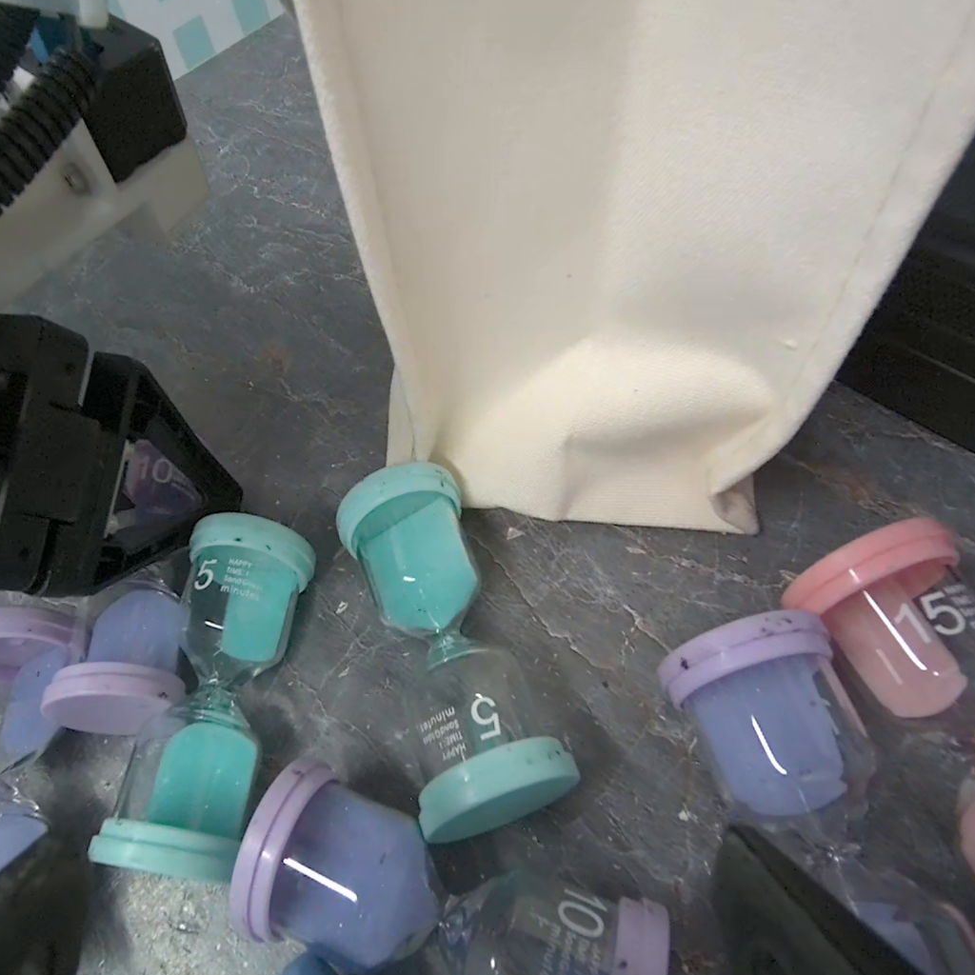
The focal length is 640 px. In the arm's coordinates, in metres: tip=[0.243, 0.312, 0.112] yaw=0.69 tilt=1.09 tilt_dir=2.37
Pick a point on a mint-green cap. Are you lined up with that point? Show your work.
Mint-green cap: at (516, 776)
Where the gripper would land if it went straight down: (467, 923)
Offset right in the image ≈ 0.014 m
Offset up in the image ≈ 0.028 m
Image right, in the arm's axes = (cos(yaw), sin(yaw)) = (cos(0.69), sin(0.69)) = (0.771, 0.637)
Image up, in the arm's axes = (-sin(yaw), cos(yaw)) = (-0.637, 0.771)
Move = offset right × image right + offset up × image up = 0.014 × (0.771, 0.637) + 0.028 × (-0.637, 0.771) = (-0.007, 0.031) m
Target = tip + move = (0.243, 0.312) + (-0.007, 0.031) = (0.236, 0.343) m
Distance to move = √((-0.007)² + 0.031²) = 0.032 m
Lined up (within 0.02 m)? 0.032 ≥ 0.02, so no
